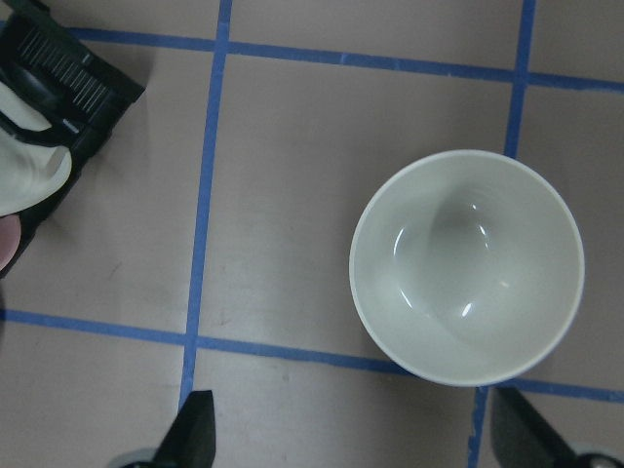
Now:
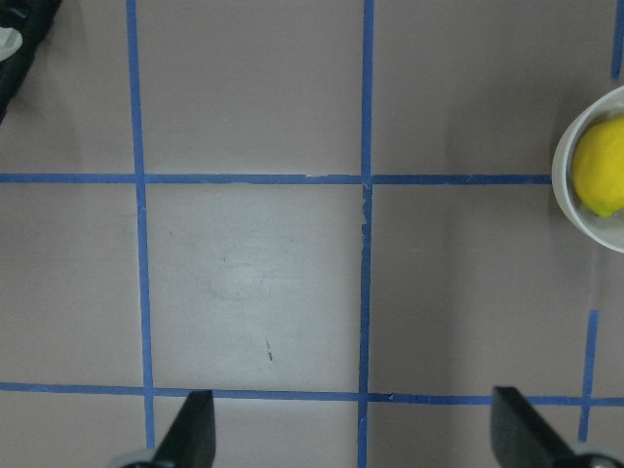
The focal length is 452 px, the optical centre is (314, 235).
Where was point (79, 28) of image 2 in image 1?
[141, 148]
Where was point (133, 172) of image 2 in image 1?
[183, 329]
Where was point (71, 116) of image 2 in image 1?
[115, 252]
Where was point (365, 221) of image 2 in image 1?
[471, 428]
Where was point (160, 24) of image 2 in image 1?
[243, 156]
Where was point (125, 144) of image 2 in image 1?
[178, 295]
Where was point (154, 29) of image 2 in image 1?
[235, 161]
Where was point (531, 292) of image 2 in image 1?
out of view
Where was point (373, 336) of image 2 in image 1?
out of view
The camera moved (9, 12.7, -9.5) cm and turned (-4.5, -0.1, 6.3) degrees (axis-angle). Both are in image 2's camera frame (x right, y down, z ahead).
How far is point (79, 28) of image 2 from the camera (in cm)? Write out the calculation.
Match in image 1: (141, 148)
Lens distortion: small
Without the rotation = (141, 148) rotated by (4.5, 0.1, -6.3) degrees = (128, 131)
Shift in y = 131 − 28 = 103 px
Pixels from centre = 131 − 235 = -104 px
Depth = (focal length × move down − pixels from centre × move ahead) ÷ shift = (452 × 12.7 − (-104) × (-9.5)) ÷ 103 = (5740.4 − 988) ÷ 103 = 4752.4 ÷ 103 = 46.1 cm
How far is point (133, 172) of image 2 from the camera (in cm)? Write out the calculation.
Match in image 1: (183, 329)
Lens distortion: small
Without the rotation = (183, 329) rotated by (4.5, 0.1, -6.3) degrees = (195, 306)
Shift in y = 306 − 172 = 134 px
Pixels from centre = 306 − 235 = 71 px
Depth = (focal length × move down − pixels from centre × move ahead) ÷ shift = (452 × 12.7 − 71 × (-9.5)) ÷ 134 = (5740.4 − (-674.5)) ÷ 134 = 6414.9 ÷ 134 = 47.9 cm
